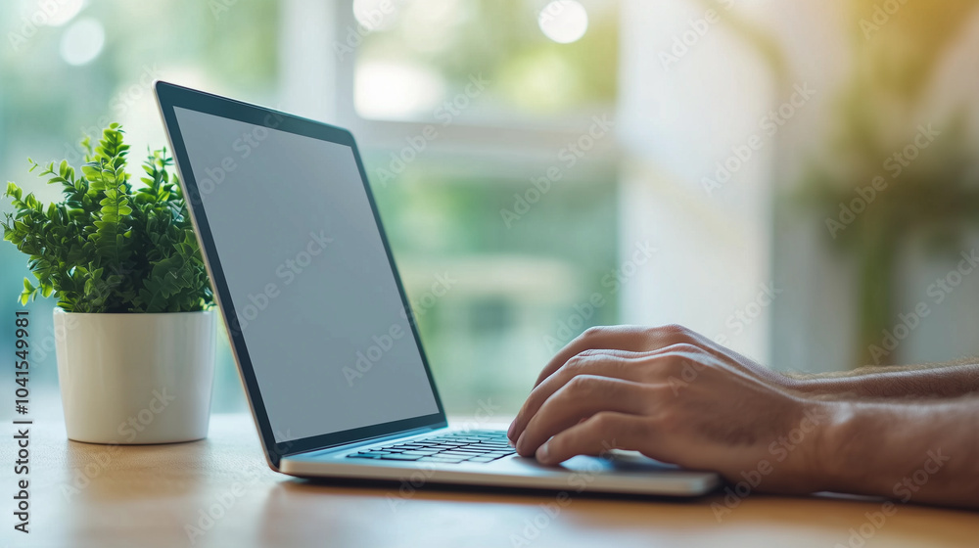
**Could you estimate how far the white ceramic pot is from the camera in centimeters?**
85.0 centimeters

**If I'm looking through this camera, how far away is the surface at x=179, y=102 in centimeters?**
77.5 centimeters

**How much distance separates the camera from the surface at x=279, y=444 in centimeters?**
72.1 centimeters

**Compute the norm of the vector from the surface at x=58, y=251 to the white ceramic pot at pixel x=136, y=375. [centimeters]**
10.4 centimeters

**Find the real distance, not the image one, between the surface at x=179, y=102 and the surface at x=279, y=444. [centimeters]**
23.2 centimeters

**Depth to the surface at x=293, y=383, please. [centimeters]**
76.3 centimeters

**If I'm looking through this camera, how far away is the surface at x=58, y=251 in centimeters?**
85.2 centimeters

